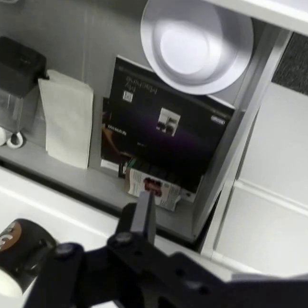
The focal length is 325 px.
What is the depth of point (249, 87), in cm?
46.2
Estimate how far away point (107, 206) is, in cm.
65.2
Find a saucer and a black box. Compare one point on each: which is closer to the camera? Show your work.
Saucer: at (190, 45), depth ≈ 42.4 cm
Black box: at (163, 125), depth ≈ 56.9 cm
Compare the depths: 42.4 < 56.9
Closer: saucer
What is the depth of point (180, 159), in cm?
60.2
